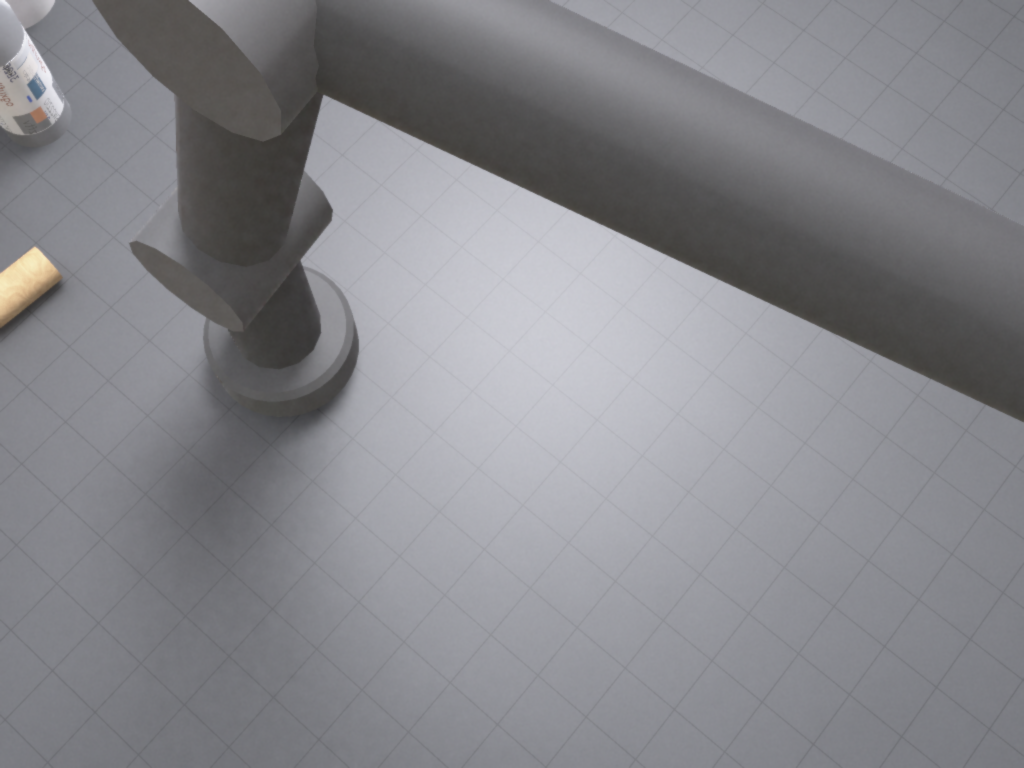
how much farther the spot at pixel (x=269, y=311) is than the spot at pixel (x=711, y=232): 0.288 metres
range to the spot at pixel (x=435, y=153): 0.780 metres
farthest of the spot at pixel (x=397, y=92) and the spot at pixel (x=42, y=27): The spot at pixel (x=42, y=27)
